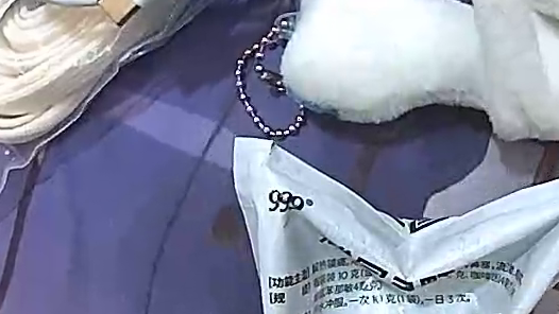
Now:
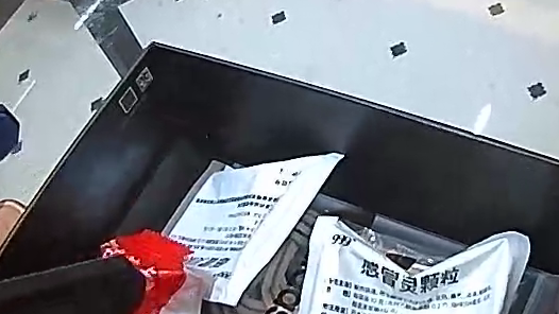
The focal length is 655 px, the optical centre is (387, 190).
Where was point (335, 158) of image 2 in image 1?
out of view
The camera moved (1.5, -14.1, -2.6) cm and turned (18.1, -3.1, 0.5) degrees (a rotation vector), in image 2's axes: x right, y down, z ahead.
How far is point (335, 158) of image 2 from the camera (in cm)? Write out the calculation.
In image 1: out of view, so can't triangulate
Depth ≈ 23.0 cm
